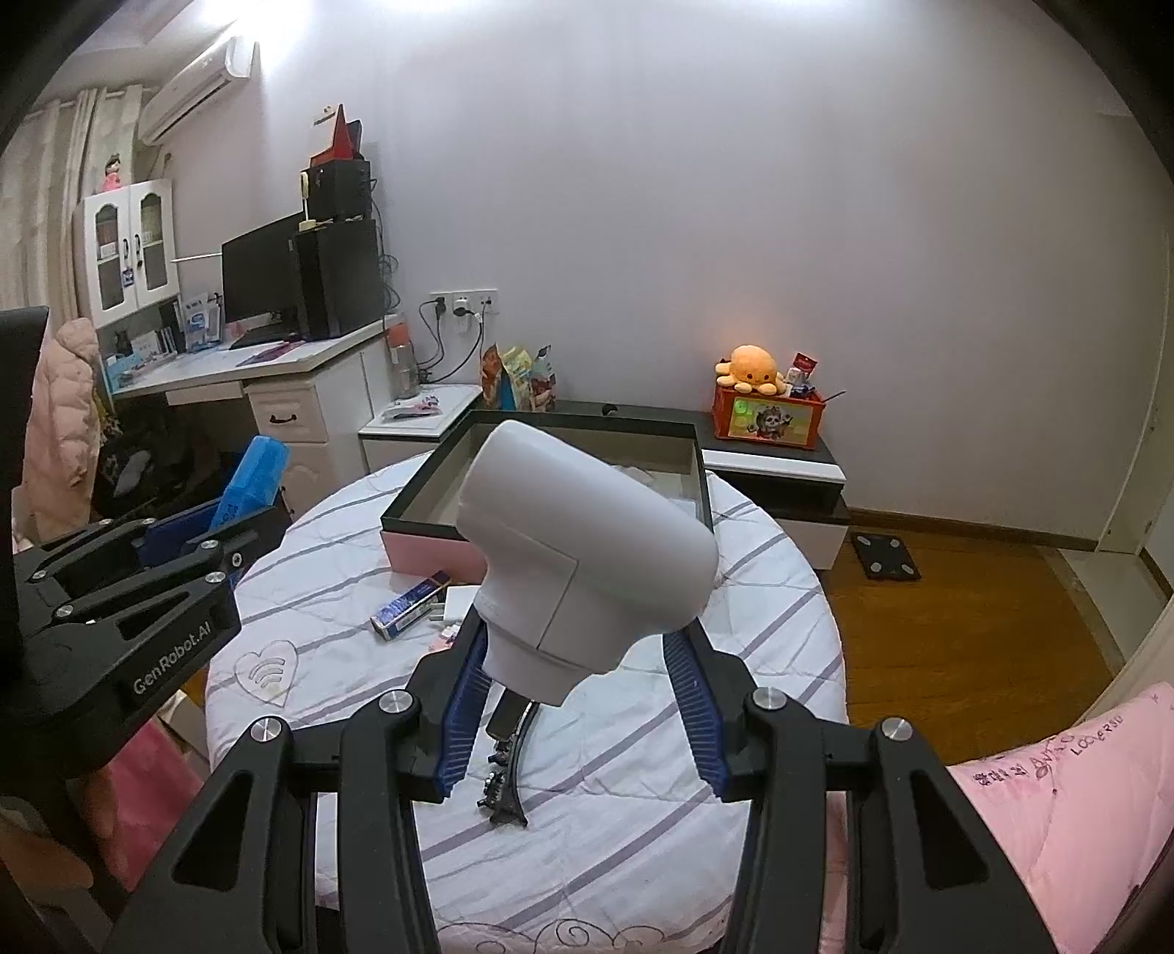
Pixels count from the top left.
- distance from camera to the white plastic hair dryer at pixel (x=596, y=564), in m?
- ~0.08m
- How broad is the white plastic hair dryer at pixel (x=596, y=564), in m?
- ~0.05m
